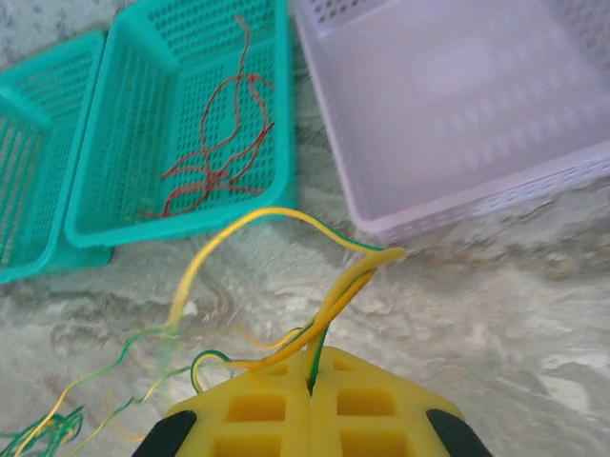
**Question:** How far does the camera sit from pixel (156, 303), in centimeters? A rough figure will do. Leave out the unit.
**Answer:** 45

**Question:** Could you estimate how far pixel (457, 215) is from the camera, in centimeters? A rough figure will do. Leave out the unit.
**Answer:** 32

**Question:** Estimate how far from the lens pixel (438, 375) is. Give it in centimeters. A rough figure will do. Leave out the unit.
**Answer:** 31

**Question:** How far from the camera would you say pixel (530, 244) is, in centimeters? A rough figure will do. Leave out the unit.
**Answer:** 32

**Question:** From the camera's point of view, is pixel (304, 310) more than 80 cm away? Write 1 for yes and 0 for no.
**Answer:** 0

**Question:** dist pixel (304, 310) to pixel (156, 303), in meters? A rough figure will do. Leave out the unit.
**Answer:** 0.19

